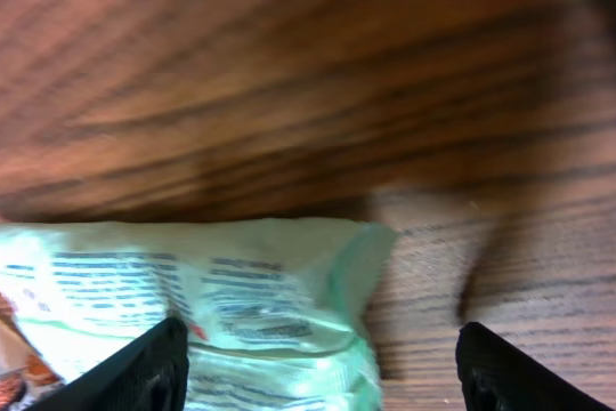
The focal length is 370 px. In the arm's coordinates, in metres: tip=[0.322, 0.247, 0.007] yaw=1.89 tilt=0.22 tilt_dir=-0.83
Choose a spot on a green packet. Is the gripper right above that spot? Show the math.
Green packet: pixel (265, 281)
Where the gripper would land: (331, 339)
Gap right in the image ≈ -0.013 m
Gap up in the image ≈ 0.023 m
Image right, in the arm's axes = (cos(yaw), sin(yaw)) = (cos(1.89), sin(1.89)) = (-0.314, 0.949)
Image up, in the arm's axes = (-sin(yaw), cos(yaw)) = (-0.949, -0.314)
Move = gap right × image right + gap up × image up = -0.013 × (-0.314, 0.949) + 0.023 × (-0.949, -0.314) = (-0.018, -0.020) m
Goal = tip + move = (0.322, 0.247) + (-0.018, -0.020) = (0.304, 0.227) m
Distance to move = √((-0.018)² + (-0.020)²) = 0.027 m
Lined up (within 0.02 m)? 0.027 ≥ 0.02, so no
